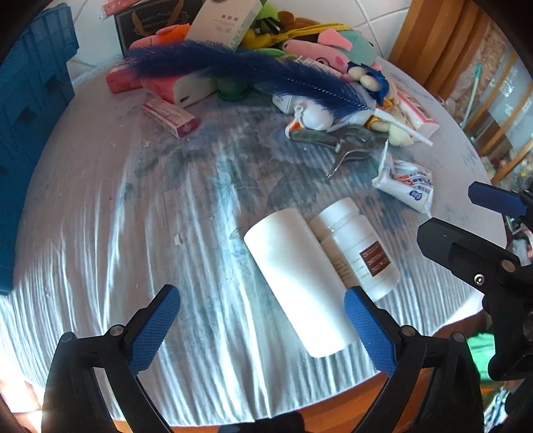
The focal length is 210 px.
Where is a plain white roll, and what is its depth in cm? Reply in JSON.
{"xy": [304, 281], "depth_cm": 12.3}
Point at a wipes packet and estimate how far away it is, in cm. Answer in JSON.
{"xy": [406, 181], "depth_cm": 19.6}
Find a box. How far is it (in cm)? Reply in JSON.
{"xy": [175, 119], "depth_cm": 20.3}
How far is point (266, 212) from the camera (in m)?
0.18
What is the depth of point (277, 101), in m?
0.24
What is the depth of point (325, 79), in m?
0.19
